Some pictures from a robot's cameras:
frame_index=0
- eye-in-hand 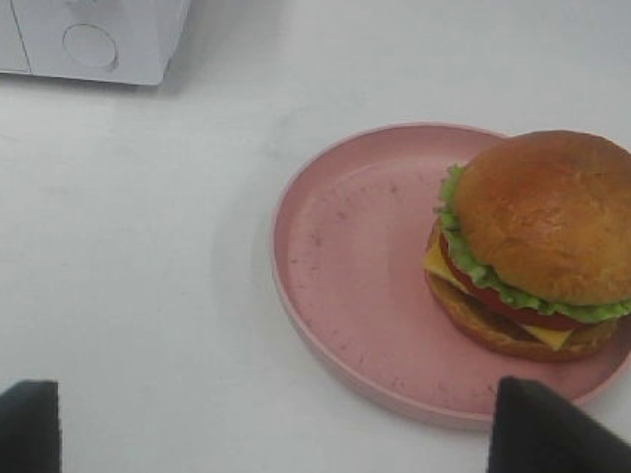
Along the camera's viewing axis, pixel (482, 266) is 35.9cm out.
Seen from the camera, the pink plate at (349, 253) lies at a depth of 42.9cm.
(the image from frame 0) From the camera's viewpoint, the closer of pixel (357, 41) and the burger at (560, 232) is the burger at (560, 232).
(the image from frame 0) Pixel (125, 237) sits 42.7cm from the camera.
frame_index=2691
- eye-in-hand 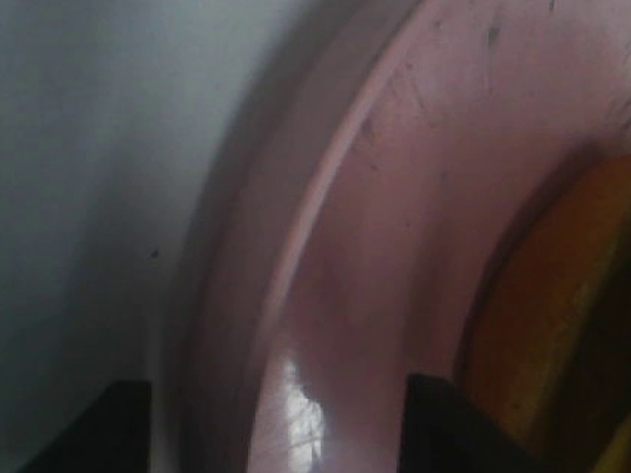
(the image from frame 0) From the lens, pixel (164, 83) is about 52.1cm away.
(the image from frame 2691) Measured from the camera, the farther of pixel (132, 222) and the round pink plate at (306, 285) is the round pink plate at (306, 285).
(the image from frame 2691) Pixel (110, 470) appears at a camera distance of 9.0cm.
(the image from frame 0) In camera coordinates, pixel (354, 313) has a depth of 40.2cm.
